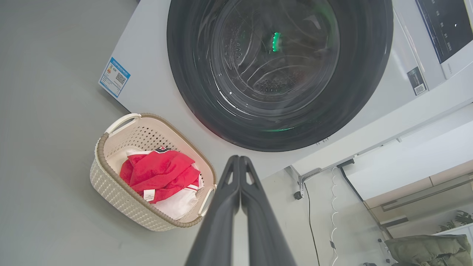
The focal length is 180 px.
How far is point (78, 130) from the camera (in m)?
0.44
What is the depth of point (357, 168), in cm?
274.4
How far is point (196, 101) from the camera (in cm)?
44.7
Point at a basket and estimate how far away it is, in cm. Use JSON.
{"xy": [148, 133], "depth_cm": 49.6}
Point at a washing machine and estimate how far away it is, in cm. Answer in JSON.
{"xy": [270, 76], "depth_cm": 45.1}
